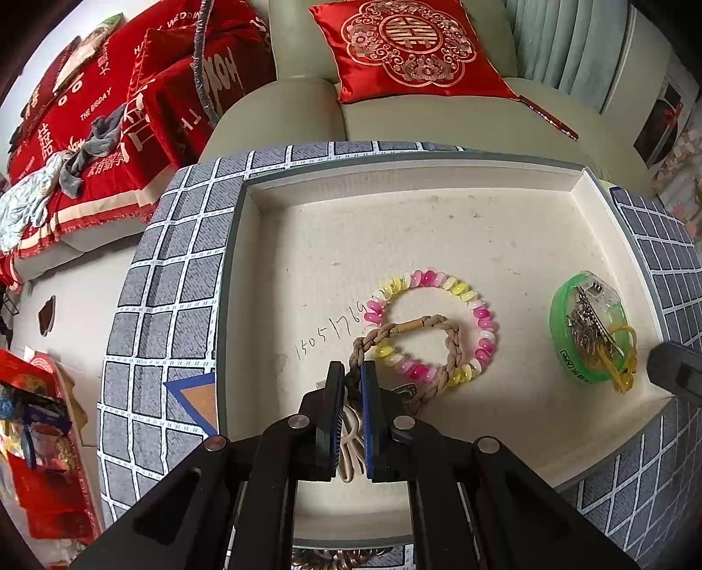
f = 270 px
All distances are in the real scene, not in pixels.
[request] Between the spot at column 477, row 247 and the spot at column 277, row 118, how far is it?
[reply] 0.380m.
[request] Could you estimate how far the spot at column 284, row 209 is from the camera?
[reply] 0.188m.
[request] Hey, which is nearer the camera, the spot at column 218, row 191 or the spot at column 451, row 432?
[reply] The spot at column 451, row 432.
